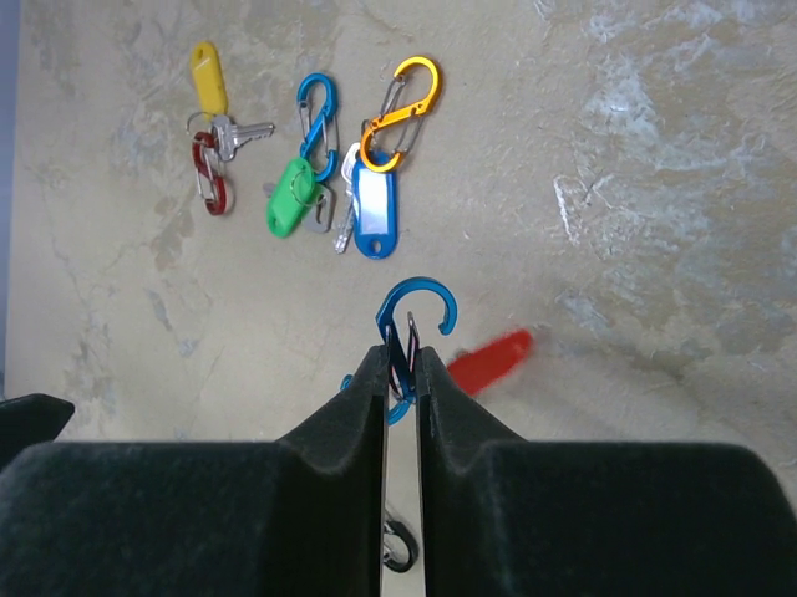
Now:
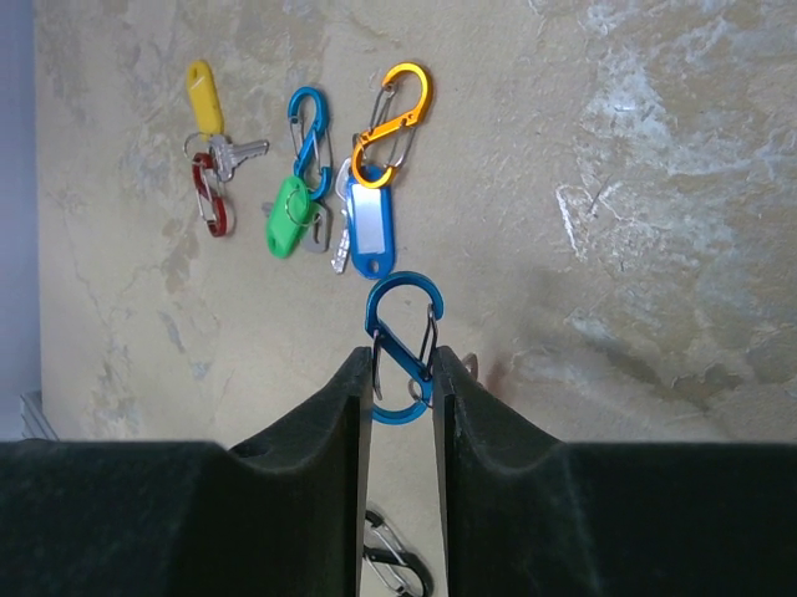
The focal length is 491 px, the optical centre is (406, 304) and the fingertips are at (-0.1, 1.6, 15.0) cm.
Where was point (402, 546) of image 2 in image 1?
[390, 515]
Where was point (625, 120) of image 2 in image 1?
[619, 119]
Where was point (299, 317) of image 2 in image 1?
[296, 295]
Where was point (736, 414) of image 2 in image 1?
[705, 382]
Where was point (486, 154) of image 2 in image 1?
[490, 145]
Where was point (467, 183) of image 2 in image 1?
[471, 171]
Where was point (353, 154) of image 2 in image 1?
[361, 139]
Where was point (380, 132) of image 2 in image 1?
[390, 119]
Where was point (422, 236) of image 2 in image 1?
[425, 219]
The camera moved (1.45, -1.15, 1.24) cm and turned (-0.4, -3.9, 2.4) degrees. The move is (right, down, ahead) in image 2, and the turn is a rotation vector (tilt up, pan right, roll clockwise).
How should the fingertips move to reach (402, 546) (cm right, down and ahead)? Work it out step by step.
In image 1: (390, 515)
Lens distortion: small
Without the rotation = (390, 515) rotated by (0.4, 3.9, -2.4) degrees = (432, 511)
Parallax in y = 511 - 546 = -35 px
Pixels from centre = 511 - 304 = 207 px
Depth = (focal length * move down - pixels from centre * move ahead) / parallax = (491 * (-1.15) - 207 * 1.24) / (-35) = (-564.65 - 256.68) / (-35) = -821.33 / (-35) = 23.5 cm
Right of the camera = (x - centre x) * depth / focal length = (402 - 406) * 23.5 / 491 = -0.2 cm
Down from the camera = (y - centre y) * depth / focal length = (546 - 304) * 23.5 / 491 = 11.6 cm
Offset = (right, down, depth) - fingertips = (-0.2, 11.6, 23.5) - (-0.1, 1.6, 15.0) = (-0.1, 10.0, 8.5) cm
Is that point where the fingertips would close? no
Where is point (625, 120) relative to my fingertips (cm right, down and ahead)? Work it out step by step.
In image 1: (619, 119)
Lens distortion: small
Without the rotation = (619, 119) rotated by (0.4, 3.9, -2.4) degrees = (652, 99)
Parallax in x = 652 - 625 = 27 px
Pixels from centre = 652 - 406 = 246 px
Depth = (focal length * move right - pixels from centre * move ahead) / parallax = (491 * 1.45 - 246 * 1.24) / 27 = (711.95 - 305.04) / 27 = 406.91 / 27 = 15.1 cm
Right of the camera ≈ 6.8 cm
Down from the camera ≈ -5.8 cm
Offset = (right, down, depth) - fingertips = (6.8, -5.8, 15.1) - (-0.1, 1.6, 15.0) = (6.9, -7.4, 0.1) cm
Is that point where the fingertips would close? no
